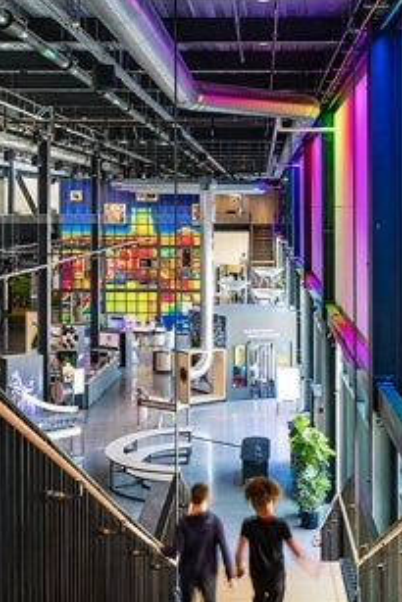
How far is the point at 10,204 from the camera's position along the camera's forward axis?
20.3 m

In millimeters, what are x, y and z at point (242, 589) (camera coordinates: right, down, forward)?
(504, 3321, 10329)

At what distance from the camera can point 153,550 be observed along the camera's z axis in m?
6.69

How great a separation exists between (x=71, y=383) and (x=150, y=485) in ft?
18.4

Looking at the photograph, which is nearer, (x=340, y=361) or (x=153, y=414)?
(x=340, y=361)

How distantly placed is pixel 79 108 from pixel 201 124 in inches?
109

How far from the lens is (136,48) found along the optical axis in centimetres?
694

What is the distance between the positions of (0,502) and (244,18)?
333 inches

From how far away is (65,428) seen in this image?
17.1m

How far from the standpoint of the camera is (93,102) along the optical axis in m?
15.2

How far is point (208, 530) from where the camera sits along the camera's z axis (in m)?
6.19

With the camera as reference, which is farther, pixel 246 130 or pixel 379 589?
pixel 246 130

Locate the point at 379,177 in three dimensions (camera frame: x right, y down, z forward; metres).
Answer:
(1.74, -1.20, 7.97)

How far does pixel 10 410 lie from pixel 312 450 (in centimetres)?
1041

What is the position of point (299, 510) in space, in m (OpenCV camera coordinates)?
(1.63, 3.39, 14.24)

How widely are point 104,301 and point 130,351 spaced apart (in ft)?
21.8

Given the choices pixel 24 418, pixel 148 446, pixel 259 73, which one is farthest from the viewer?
pixel 148 446

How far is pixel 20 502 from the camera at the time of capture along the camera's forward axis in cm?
323

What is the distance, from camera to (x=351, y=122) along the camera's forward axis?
10263mm

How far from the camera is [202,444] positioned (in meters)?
18.6

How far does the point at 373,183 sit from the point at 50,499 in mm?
5270

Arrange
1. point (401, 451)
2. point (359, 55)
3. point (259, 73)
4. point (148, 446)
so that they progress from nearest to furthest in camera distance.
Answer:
1. point (401, 451)
2. point (359, 55)
3. point (259, 73)
4. point (148, 446)

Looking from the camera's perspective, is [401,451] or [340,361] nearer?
[401,451]
